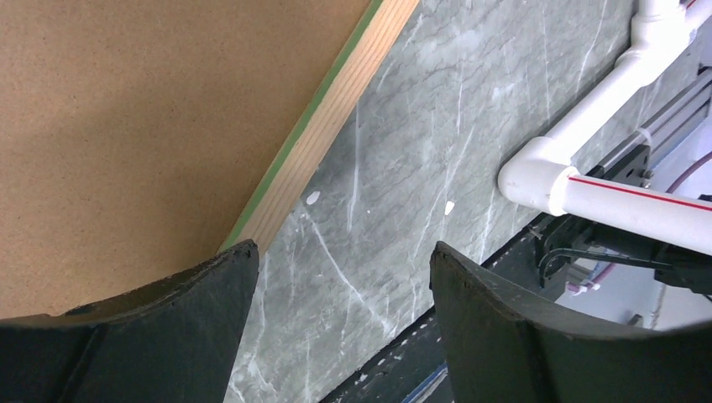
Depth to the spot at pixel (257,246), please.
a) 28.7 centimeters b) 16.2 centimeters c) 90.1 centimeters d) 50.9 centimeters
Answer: b)
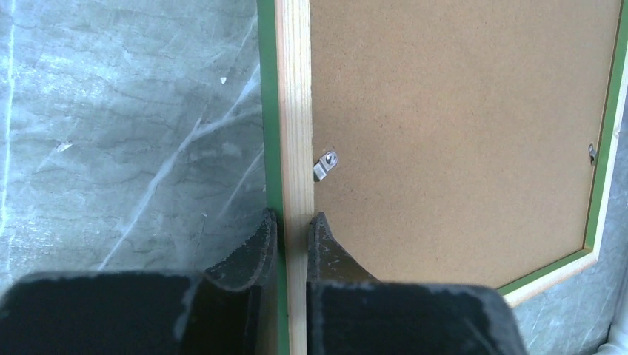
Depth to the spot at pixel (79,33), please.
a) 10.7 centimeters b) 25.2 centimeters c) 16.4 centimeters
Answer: a)
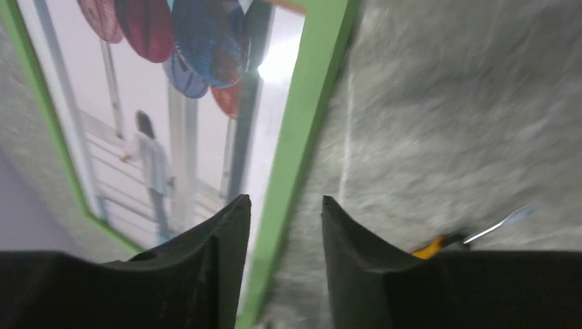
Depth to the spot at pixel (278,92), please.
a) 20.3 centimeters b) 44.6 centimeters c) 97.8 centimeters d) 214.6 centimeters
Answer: a)
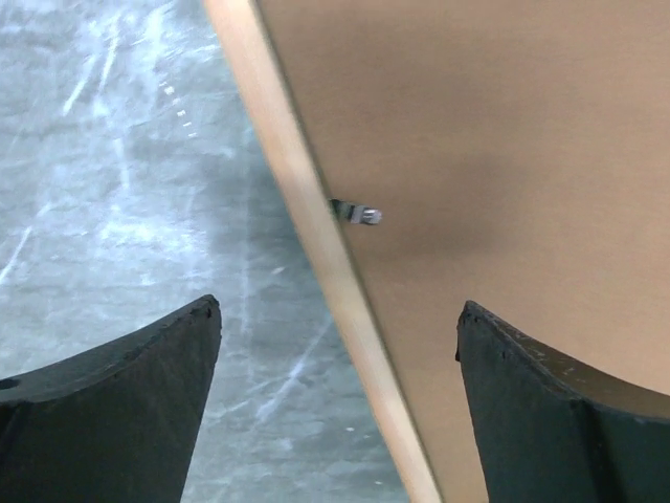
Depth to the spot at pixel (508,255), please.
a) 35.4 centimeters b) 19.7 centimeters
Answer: b)
